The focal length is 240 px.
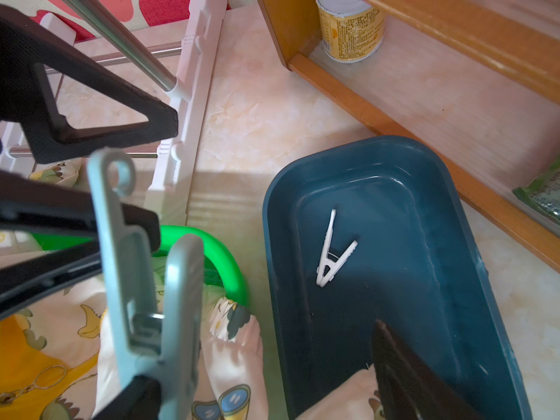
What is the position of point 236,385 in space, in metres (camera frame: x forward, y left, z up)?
(0.147, 0.026, -0.100)

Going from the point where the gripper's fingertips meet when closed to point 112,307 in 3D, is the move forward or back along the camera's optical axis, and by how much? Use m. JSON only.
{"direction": "back", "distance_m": 0.029}

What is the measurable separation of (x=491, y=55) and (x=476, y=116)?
17.3 centimetres

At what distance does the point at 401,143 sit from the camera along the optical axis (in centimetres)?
21.3

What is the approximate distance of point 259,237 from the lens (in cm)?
30.1

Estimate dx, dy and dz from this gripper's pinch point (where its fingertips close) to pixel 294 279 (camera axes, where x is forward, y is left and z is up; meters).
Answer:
(0.165, -0.015, -0.023)

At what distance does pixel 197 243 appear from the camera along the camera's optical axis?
0.073m

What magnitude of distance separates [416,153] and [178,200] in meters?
0.283

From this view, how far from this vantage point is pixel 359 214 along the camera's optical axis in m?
0.266

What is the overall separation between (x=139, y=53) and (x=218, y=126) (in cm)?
12.1

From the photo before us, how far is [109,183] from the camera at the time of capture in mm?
65

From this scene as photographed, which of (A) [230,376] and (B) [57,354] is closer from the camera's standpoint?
(A) [230,376]

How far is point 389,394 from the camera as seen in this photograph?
8.3 cm

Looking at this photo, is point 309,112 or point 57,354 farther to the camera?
point 309,112

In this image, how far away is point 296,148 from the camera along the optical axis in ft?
1.005

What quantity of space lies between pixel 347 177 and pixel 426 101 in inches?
4.77

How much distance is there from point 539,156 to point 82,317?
18.18 inches

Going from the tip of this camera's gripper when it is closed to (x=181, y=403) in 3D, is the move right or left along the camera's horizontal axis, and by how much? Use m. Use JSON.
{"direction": "left", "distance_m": 0.033}

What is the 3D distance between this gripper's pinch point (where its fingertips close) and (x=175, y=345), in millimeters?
43

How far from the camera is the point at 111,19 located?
22.2cm

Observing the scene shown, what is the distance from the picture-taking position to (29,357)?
20.2 centimetres

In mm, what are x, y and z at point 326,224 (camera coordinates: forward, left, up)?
(274, -55, -15)

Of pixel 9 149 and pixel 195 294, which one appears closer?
pixel 195 294

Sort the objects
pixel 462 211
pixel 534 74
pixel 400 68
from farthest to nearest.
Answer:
pixel 400 68 → pixel 462 211 → pixel 534 74

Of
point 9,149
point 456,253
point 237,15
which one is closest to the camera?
point 456,253

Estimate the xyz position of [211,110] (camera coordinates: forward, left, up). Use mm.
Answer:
(356, 104, 142)

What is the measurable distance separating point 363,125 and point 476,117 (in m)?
0.115
